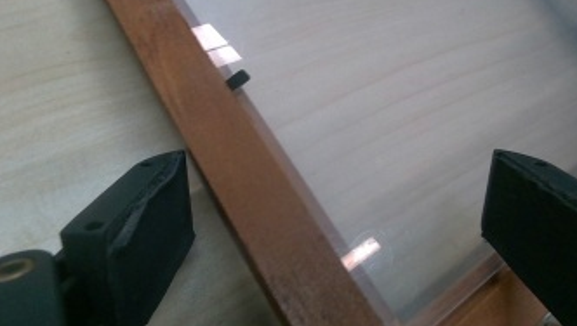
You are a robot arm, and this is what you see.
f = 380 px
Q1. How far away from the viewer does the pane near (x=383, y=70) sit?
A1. Roughly 165mm.

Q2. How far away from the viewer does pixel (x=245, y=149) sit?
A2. Roughly 90mm.

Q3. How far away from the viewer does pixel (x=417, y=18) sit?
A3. Roughly 185mm.

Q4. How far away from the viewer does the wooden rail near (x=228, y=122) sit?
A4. Roughly 91mm.

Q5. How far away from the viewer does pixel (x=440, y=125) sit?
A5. Roughly 164mm.

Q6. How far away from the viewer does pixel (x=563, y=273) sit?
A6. Roughly 71mm.

